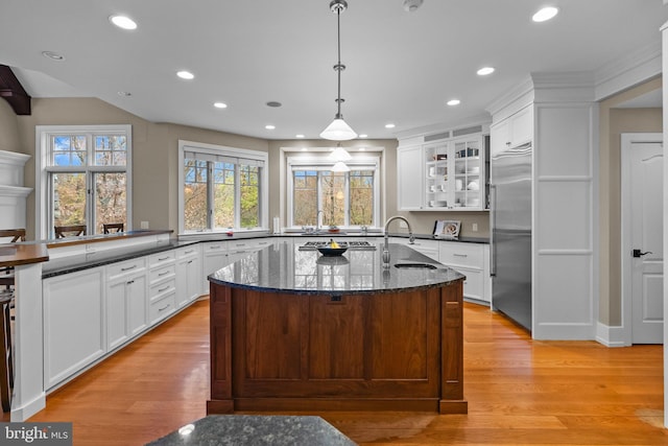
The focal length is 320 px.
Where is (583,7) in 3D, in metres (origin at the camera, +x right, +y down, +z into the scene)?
(1.68, -1.44, 2.18)

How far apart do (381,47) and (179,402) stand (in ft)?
10.1

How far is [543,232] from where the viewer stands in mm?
3318

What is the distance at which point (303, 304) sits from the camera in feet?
6.95

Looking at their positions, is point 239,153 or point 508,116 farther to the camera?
point 239,153

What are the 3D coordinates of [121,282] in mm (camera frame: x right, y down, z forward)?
(-1945, 545, 2977)

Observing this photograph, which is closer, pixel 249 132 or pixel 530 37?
pixel 530 37

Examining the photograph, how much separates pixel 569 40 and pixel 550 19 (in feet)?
1.43

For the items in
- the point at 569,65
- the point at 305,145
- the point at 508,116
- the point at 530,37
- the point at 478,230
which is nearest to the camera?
the point at 530,37

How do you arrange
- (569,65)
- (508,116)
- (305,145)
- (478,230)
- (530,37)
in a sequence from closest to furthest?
(530,37)
(569,65)
(508,116)
(478,230)
(305,145)

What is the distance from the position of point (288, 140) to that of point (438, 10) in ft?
13.7

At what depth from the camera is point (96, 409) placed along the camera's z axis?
7.04 feet

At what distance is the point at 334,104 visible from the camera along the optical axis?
13.5ft

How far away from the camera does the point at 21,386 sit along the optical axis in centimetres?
199

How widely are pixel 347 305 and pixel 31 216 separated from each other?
5.59 metres

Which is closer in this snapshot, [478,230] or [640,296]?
[640,296]

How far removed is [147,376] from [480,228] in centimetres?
458

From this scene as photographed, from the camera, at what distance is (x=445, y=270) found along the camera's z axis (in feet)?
7.25

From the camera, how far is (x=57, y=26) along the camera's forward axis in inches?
94.0

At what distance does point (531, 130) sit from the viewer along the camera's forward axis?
10.8 feet

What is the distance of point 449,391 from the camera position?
6.90ft

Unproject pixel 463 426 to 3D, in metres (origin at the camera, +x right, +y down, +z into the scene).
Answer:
(0.79, 1.24, 1.98)

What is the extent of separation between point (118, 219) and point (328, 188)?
352 cm
